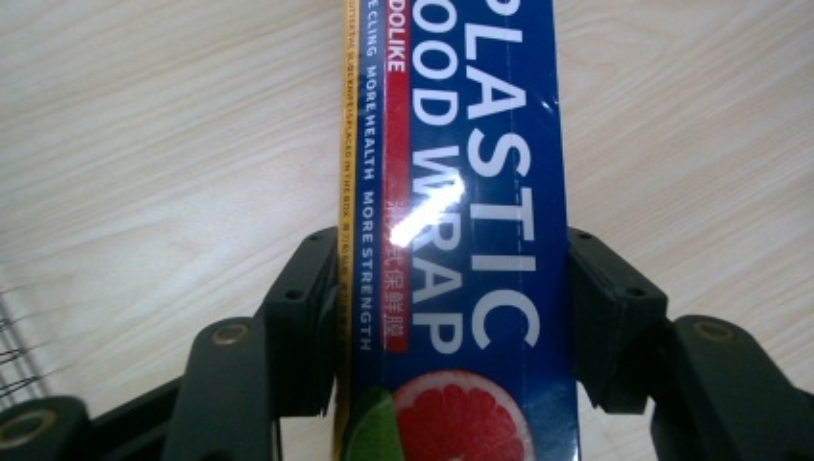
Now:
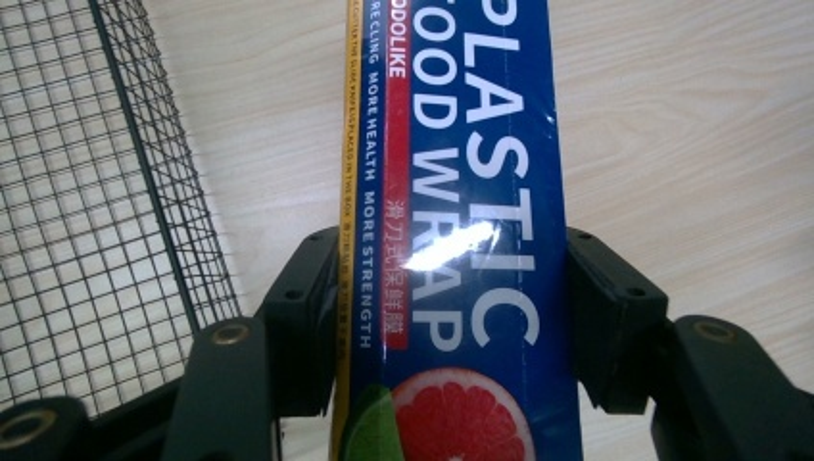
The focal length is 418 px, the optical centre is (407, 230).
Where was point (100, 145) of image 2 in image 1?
out of view
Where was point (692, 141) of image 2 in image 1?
[662, 68]
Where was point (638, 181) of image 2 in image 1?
[597, 132]
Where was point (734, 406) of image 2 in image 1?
on the gripper
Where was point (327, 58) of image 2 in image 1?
[130, 13]
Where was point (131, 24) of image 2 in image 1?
out of view
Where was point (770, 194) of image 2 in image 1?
[772, 127]
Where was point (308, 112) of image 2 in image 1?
[111, 95]
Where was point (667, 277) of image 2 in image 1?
[651, 256]
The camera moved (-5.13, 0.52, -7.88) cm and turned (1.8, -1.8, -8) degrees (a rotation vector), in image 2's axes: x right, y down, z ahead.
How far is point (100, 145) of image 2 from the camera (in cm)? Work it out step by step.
Match in image 1: out of view, so can't triangulate
Estimated depth ≈ 24.9 cm
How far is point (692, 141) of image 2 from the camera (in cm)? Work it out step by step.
Match in image 1: (662, 68)
Lens distortion: small
Without the rotation = (662, 68) rotated by (-1.8, 1.8, 8) degrees = (697, 118)
Shift in y = 118 - 141 = -23 px
Pixels from centre = 118 - 230 = -112 px
Depth = (focal length × move down - pixels from centre × move ahead) / shift = (418 × 0.52 - (-112) × (-7.88)) / (-23) = (217.36 - 882.56) / (-23) = -665.2 / (-23) = 28.9 cm
